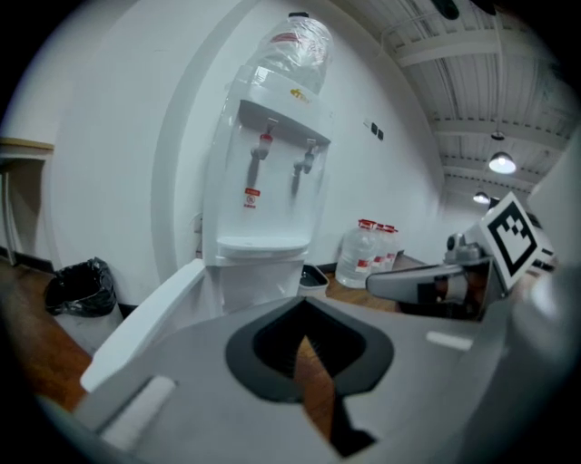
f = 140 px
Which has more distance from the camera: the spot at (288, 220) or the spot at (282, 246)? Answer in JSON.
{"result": "spot at (288, 220)"}

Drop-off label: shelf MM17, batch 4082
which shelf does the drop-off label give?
The label gives shelf MM17.

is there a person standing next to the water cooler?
No, nobody is standing next to the water cooler.

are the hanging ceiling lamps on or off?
The hanging ceiling lamps are on.

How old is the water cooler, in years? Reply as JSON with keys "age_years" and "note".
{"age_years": null, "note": "can't tell the cooler's age from a photo"}

